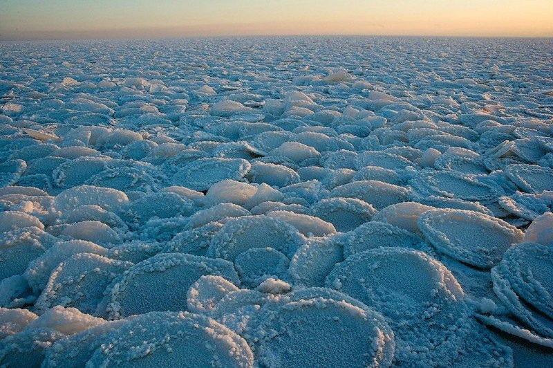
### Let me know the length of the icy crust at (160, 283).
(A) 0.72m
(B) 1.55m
(A)

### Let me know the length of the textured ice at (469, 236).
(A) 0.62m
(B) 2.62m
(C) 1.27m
(A)

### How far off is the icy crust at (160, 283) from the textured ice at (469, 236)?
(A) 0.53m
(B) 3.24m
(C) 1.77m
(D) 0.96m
(C)

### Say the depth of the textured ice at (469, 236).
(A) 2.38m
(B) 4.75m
(A)

